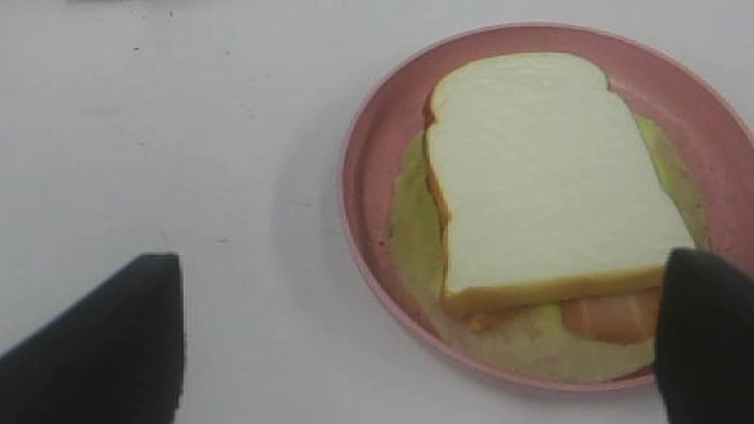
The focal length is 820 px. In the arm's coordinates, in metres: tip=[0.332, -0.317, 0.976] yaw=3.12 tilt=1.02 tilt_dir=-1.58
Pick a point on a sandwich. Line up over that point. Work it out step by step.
Sandwich: pixel (546, 178)
Spot straight below the gripper: below the image
Error right in the image ≈ 0.060 m
Error up in the image ≈ 0.149 m
Image right, in the arm's axes = (cos(yaw), sin(yaw)) = (cos(3.12), sin(3.12)) = (-1.000, 0.022)
Image up, in the arm's axes = (-sin(yaw), cos(yaw)) = (-0.022, -1.000)
Move = error right × image right + error up × image up = 0.060 × (-1.000, 0.022) + 0.149 × (-0.022, -1.000) = (-0.063, -0.148) m
New position = tip + move = (0.332, -0.317) + (-0.063, -0.148) = (0.269, -0.465) m
Distance to move = √((-0.063)² + (-0.148)²) = 0.161 m
Already lined up (within 0.02 m)? 0.161 ≥ 0.02, so no
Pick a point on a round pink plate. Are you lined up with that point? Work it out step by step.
Round pink plate: pixel (372, 144)
Spot straight below the gripper: below the image
Error right in the image ≈ -0.022 m
Error up in the image ≈ 0.196 m
Image right, in the arm's axes = (cos(yaw), sin(yaw)) = (cos(3.12), sin(3.12)) = (-1.000, 0.022)
Image up, in the arm's axes = (-sin(yaw), cos(yaw)) = (-0.022, -1.000)
Move = error right × image right + error up × image up = -0.022 × (-1.000, 0.022) + 0.196 × (-0.022, -1.000) = (0.018, -0.196) m
New position = tip + move = (0.332, -0.317) + (0.018, -0.196) = (0.350, -0.513) m
Distance to move = √(0.018² + (-0.196)²) = 0.197 m
Lined up (within 0.02 m)? 0.197 ≥ 0.02, so no
